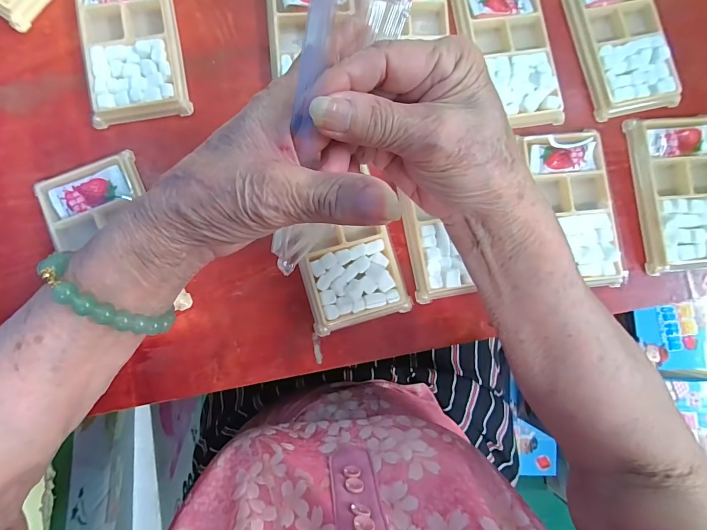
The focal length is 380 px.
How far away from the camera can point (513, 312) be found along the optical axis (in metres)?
0.231

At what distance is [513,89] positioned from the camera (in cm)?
33.4

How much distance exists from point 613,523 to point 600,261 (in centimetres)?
18.9

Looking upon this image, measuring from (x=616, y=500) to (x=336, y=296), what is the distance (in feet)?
0.705

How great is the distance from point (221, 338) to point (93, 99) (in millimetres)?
220

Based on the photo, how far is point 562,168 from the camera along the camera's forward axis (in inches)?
13.13

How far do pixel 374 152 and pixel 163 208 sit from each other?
11.3 cm

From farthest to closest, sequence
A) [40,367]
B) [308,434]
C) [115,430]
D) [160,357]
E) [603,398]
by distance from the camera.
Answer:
[115,430] > [308,434] > [160,357] > [603,398] > [40,367]

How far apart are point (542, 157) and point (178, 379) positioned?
35.3 centimetres

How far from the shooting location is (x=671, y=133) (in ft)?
1.138

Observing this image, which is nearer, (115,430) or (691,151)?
(691,151)

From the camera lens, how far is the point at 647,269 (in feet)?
1.130

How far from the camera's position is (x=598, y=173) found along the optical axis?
0.339 m

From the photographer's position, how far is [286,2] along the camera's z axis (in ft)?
1.030

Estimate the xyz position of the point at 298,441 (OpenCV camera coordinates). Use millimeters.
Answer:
(-46, 144, 306)

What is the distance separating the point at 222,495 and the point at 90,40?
375mm

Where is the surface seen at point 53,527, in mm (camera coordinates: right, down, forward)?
(-317, 277, 378)

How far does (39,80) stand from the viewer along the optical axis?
0.301m

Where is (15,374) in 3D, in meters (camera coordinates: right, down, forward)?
(-0.157, 0.051, 0.164)

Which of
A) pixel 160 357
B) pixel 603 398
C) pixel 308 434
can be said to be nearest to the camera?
pixel 603 398

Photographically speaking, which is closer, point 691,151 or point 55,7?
point 55,7

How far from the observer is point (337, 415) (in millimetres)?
356

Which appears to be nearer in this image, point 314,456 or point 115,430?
point 314,456
